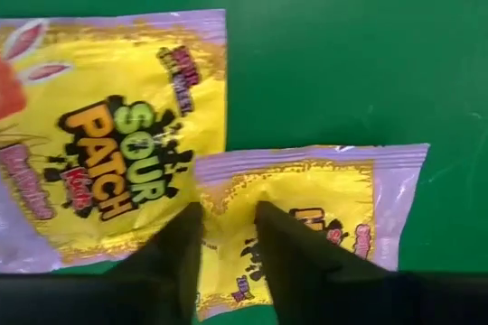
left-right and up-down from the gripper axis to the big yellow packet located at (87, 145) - 4.2 centimeters to the left, 3.3 centimeters up
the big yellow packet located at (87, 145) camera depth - 8.0 centimeters
